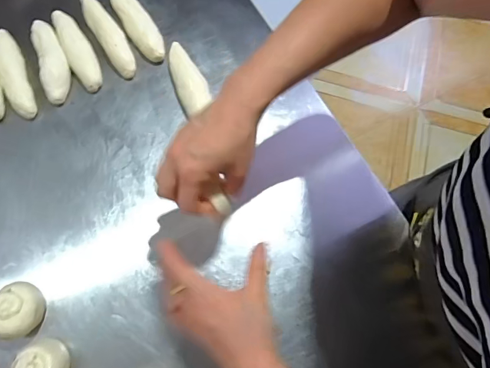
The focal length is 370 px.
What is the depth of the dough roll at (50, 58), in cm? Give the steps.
Edge pixels: (36, 20), (64, 102)
Real span ~ 13.8 cm
Span in the image = sqrt((64 - 36)**2 + (102 - 20)**2) = 87 px
Depth = focal length * real span / span in the image = 370 * 13.8 / 87 = 58.7 cm
